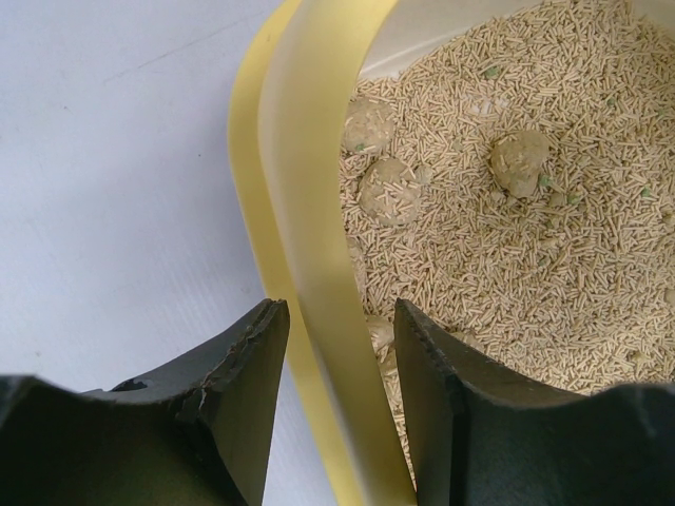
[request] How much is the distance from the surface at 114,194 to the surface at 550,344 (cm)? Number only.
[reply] 25.9
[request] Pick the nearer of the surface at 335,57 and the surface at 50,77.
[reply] surface at 335,57
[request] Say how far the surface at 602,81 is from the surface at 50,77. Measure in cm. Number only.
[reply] 30.5
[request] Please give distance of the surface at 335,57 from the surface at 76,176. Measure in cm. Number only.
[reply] 19.9
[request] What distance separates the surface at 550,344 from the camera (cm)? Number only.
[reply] 23.1
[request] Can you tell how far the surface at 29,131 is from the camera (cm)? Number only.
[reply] 22.4
